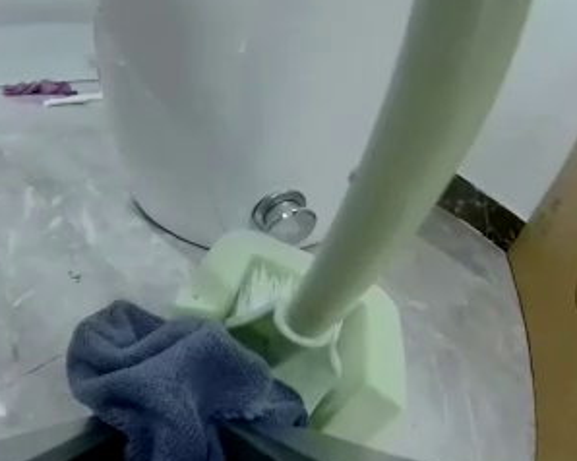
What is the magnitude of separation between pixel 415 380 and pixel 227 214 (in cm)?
23.3

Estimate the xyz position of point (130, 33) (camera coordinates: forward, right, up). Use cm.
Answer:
(17.3, -10.0, 14.8)

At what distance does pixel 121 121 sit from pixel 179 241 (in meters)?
0.131

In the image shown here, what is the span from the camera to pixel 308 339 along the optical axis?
10.9 cm

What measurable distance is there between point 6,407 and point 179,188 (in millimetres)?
220

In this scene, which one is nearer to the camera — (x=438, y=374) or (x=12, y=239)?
(x=12, y=239)

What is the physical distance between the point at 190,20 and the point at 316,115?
109mm

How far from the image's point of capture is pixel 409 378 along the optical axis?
0.261 m

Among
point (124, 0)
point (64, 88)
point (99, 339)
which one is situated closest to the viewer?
point (99, 339)

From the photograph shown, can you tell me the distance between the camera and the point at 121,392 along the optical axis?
0.074 meters

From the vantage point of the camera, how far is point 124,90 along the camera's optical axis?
20.5 centimetres

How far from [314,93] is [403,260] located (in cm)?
31.5

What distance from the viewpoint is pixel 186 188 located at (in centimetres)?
25.2

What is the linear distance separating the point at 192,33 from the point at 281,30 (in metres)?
0.056

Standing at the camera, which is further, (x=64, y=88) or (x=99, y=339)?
(x=64, y=88)

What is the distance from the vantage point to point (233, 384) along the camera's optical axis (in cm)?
9.1

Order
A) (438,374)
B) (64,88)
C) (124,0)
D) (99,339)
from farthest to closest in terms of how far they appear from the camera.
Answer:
(64,88) > (438,374) > (124,0) > (99,339)

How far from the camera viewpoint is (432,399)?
0.251 meters

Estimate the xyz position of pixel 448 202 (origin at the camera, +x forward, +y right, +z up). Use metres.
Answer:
(0.817, 0.434, 0.080)

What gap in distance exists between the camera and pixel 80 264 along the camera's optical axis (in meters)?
0.205

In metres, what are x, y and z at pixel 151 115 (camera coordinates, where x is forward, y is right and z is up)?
(0.212, -0.102, 0.096)

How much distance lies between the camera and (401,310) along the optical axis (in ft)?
1.130

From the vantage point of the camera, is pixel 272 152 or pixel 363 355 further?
pixel 272 152
